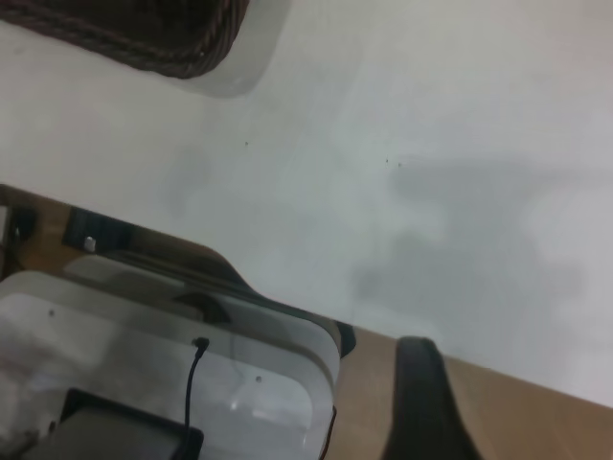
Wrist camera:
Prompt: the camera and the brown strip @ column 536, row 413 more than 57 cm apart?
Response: Yes.

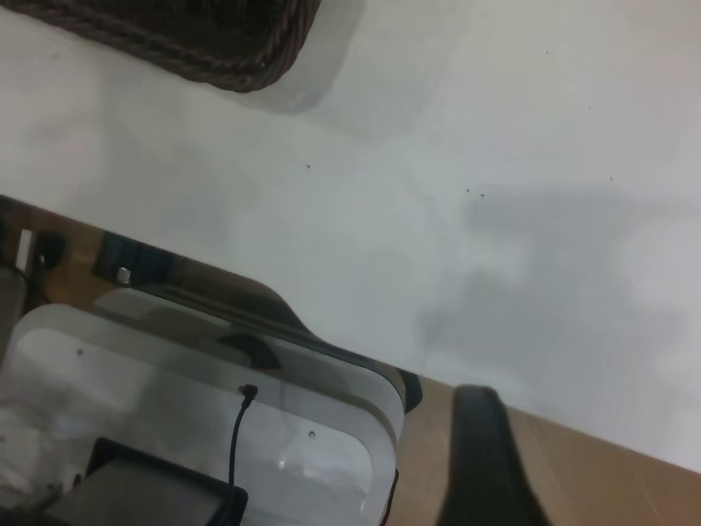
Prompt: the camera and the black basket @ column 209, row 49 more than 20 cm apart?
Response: Yes.

